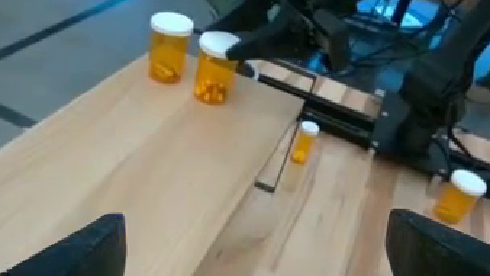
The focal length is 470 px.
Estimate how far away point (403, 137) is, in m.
0.749
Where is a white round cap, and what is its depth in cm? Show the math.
Location: (171, 23)
Opposite edges: (151, 21), (194, 26)
Size in the image = sqrt((194 - 151)^2 + (26 - 21)^2) = 43 px
Actual size ≈ 4.6 cm
Distance = focal length * actual size / size in the image = 470 * 4.6 / 43 = 50.3 cm
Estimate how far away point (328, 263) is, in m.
0.562
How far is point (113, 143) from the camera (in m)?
0.426
